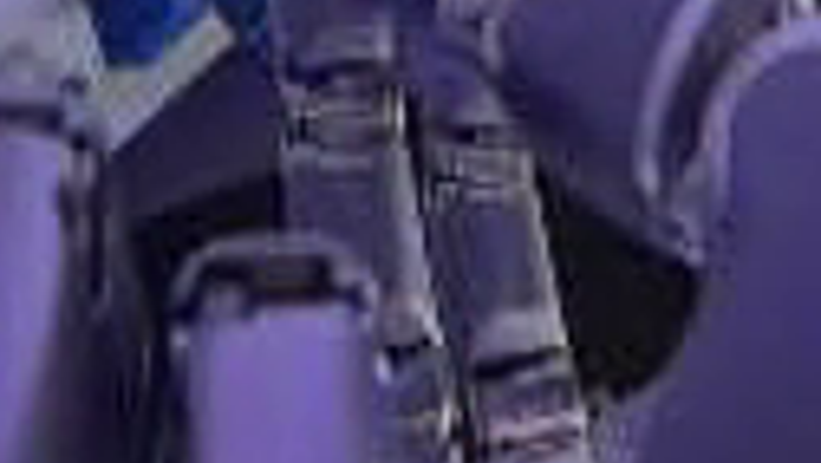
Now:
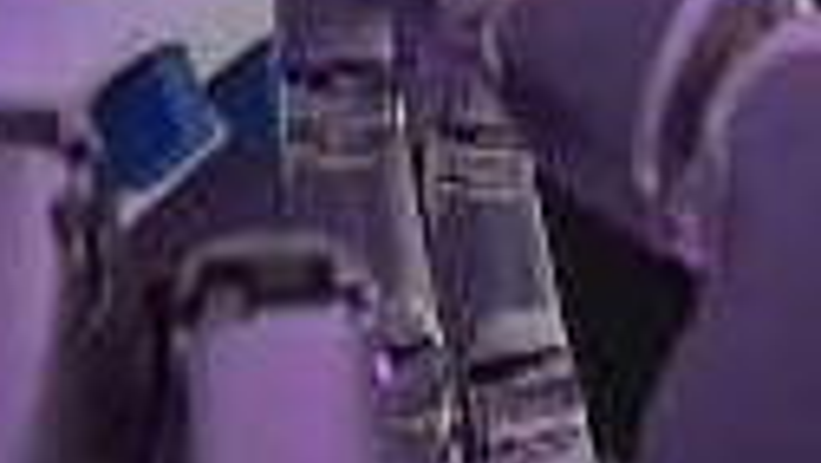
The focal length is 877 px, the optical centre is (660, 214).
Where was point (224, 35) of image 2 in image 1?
out of view
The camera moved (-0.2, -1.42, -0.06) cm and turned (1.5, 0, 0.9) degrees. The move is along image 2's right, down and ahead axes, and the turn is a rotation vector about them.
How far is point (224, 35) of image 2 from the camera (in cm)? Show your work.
Match in image 1: out of view, so can't triangulate
Estimated depth ~ 17.9 cm
